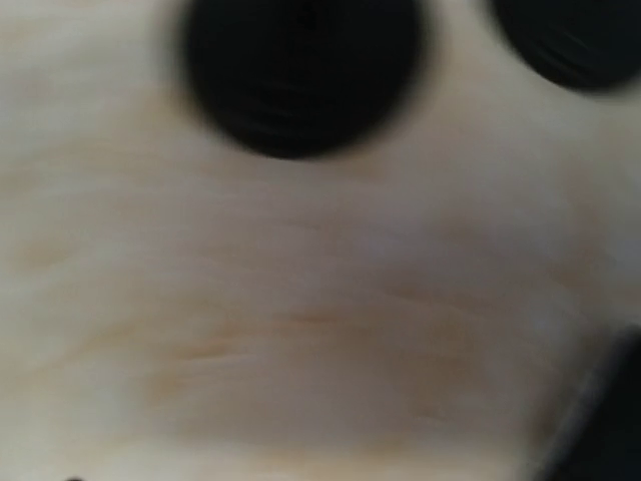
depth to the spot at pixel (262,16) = 7.6 inches.
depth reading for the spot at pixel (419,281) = 7.6 inches.
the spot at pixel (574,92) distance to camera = 8.6 inches.
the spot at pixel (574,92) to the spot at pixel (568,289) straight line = 3.6 inches.
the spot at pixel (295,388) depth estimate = 7.2 inches.
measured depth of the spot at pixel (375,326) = 7.5 inches.
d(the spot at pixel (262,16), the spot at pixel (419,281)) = 4.8 inches.
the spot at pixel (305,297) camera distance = 7.5 inches.
